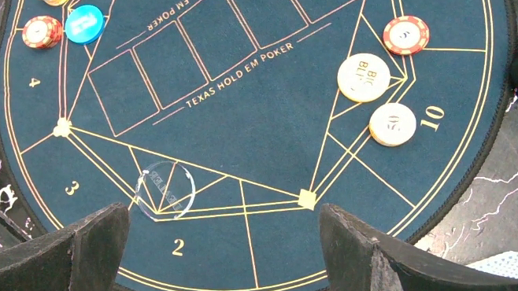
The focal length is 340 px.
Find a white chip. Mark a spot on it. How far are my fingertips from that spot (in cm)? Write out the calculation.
Where the fingertips would meet: pixel (221, 211), depth ≈ 14.9 cm
White chip: pixel (364, 76), depth ≈ 33.9 cm
Forward = object depth − fingertip depth = 33.9 − 14.9 = 19.0 cm
Right of the fingertips ≈ 13.3 cm
Down from the fingertips ≈ -11.2 cm
Total distance = √(forward² + right² + down²) = √(19.0² + 13.3² + (-11.2)²) = 25.8 cm
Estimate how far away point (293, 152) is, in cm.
34.4
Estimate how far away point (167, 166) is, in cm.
36.7
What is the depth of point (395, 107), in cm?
32.2
